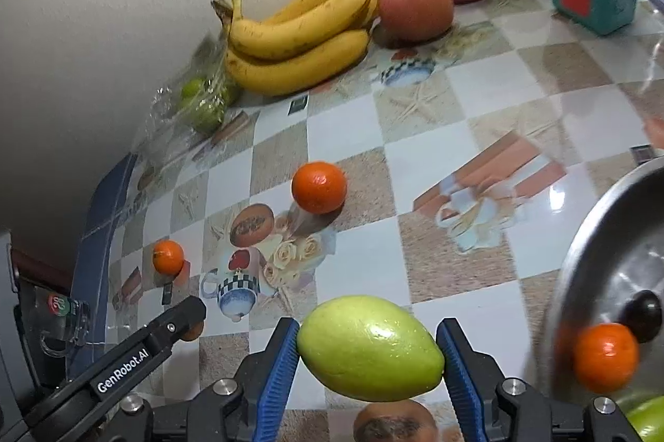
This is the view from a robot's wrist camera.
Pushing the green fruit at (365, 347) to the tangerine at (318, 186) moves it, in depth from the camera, farther
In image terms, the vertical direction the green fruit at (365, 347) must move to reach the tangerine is up.
